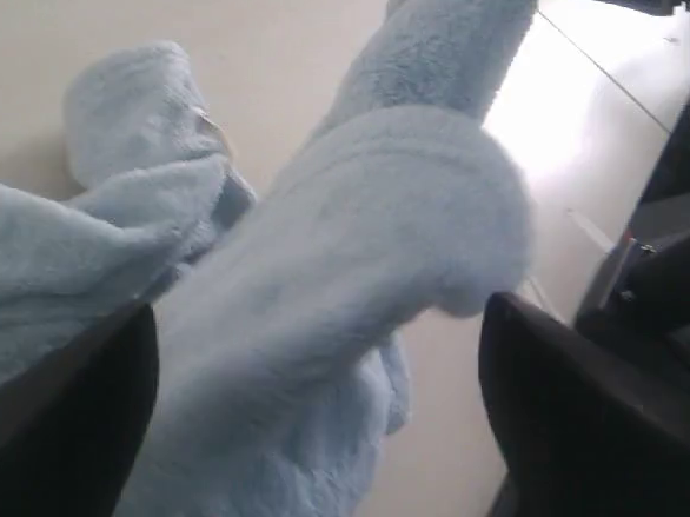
### How deep is the towel located at [38, 267] relative to the fingertips, in the gripper's pointing direction?
111 mm from the fingertips.

### How should I move, left or right, to get my gripper in line with the towel located at [38, 267]?
Pretty sure it's left.

